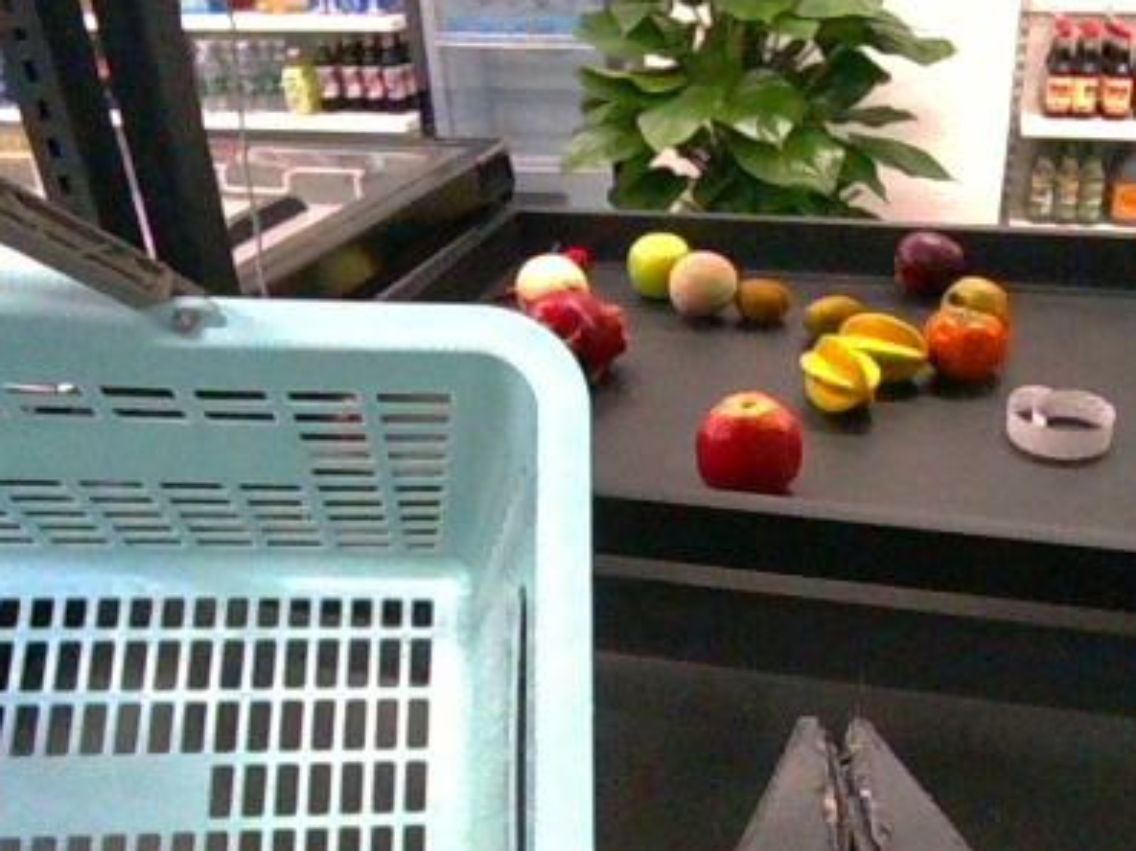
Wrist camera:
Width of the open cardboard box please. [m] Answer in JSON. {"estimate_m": null}
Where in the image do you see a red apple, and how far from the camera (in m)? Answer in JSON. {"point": [746, 444], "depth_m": 1.031}
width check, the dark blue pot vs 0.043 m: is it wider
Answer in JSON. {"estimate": null}
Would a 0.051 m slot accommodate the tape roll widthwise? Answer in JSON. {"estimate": false}
